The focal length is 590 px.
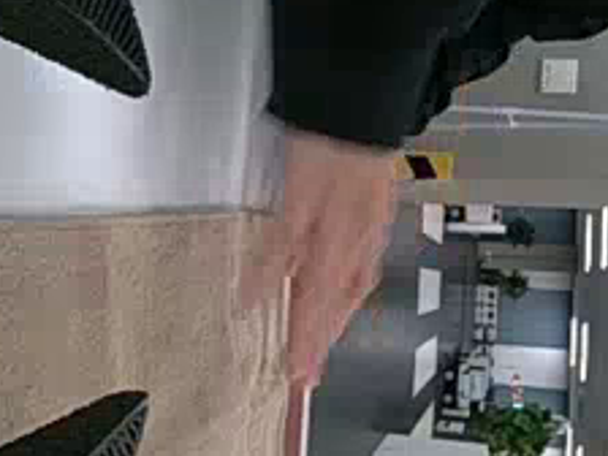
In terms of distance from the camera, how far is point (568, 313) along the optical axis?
1076.3 centimetres

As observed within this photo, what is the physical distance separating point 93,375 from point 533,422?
9707 millimetres

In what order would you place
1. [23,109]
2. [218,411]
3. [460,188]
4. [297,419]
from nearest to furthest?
1. [23,109]
2. [218,411]
3. [460,188]
4. [297,419]

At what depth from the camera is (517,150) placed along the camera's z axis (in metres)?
2.033

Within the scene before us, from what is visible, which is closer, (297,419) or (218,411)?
(218,411)

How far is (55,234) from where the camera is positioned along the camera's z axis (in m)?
0.316

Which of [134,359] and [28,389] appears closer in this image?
[28,389]

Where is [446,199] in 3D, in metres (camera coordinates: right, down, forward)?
(0.652, -0.130, 2.625)

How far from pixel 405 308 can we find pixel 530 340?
20.698ft

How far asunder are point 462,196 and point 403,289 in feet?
10.600

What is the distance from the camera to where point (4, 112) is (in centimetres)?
28.5

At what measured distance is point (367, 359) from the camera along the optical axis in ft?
14.433

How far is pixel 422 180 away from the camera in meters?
2.200

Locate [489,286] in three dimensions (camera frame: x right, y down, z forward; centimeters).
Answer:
(374.4, 117.4, 1143.6)

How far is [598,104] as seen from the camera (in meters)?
1.937

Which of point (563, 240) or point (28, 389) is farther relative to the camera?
point (563, 240)

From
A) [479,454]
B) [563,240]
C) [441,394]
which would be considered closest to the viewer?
[479,454]

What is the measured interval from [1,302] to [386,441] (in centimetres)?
509.1

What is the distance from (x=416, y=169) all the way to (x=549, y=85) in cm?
55.9

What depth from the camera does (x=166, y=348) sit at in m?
0.413

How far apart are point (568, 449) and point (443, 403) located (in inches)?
125.00

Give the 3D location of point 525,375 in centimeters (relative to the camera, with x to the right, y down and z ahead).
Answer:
(430.8, 288.8, 1092.9)

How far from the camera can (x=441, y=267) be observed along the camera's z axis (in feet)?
27.059
